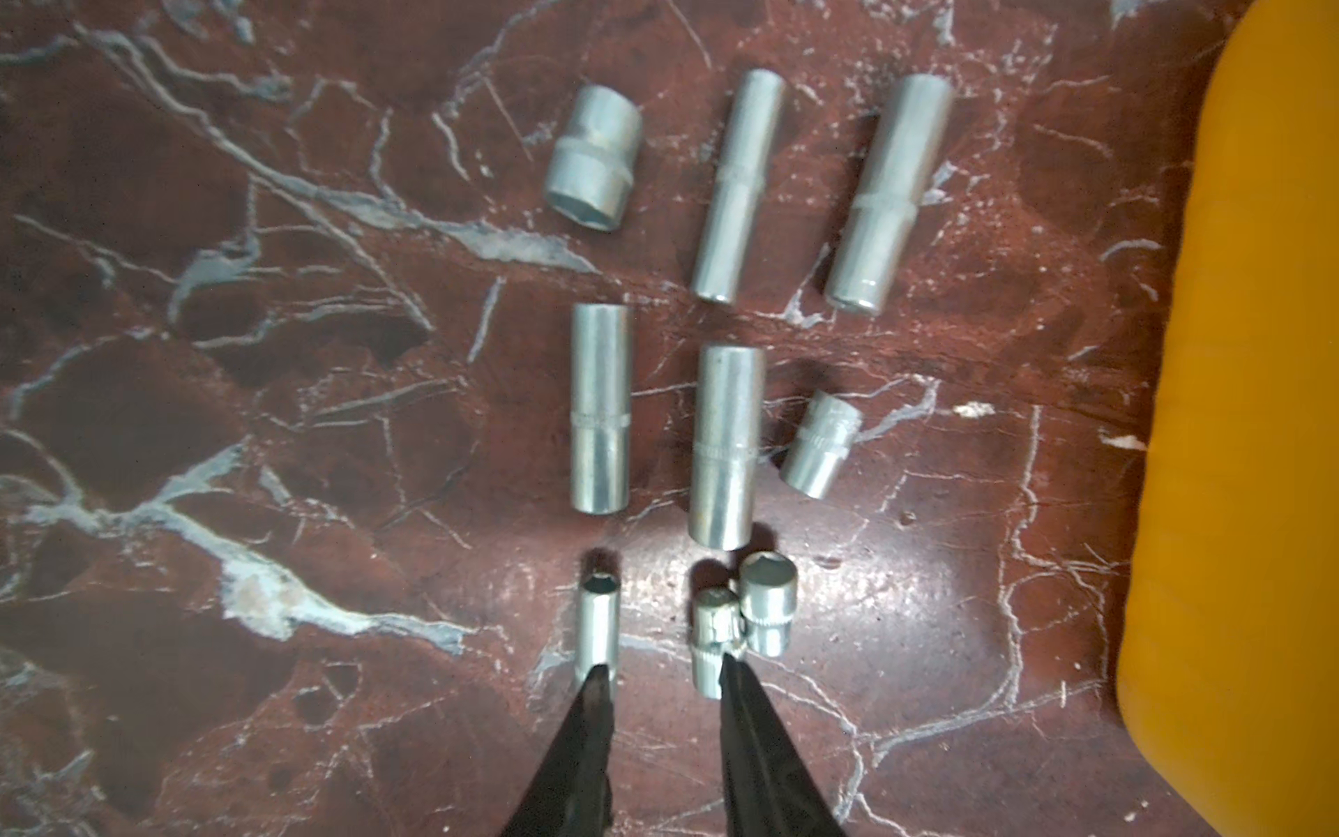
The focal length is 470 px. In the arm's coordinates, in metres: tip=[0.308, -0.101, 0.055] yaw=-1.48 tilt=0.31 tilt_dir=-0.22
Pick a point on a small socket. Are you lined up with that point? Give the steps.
Small socket: pixel (598, 629)
Spot straight below the gripper: (655, 578)
Error right in the picture: about -0.016 m
Error up in the picture: about -0.010 m
Picture right, in the arm's axes = (cos(yaw), sin(yaw)) = (cos(-1.48), sin(-1.48)) = (0.091, -0.996)
Picture up, in the arm's axes = (-sin(yaw), cos(yaw)) = (0.996, 0.091)
Move = error right * picture right + error up * picture up = -0.016 * (0.091, -0.996) + (-0.010) * (0.996, 0.091) = (-0.011, 0.015) m
Goal = tip + move = (0.308, -0.101) + (-0.011, 0.015) = (0.297, -0.086) m
Distance to move = sqrt((-0.011)^2 + 0.015^2) = 0.019 m
Lined up (within 0.02 m)? 0.019 < 0.02, so yes
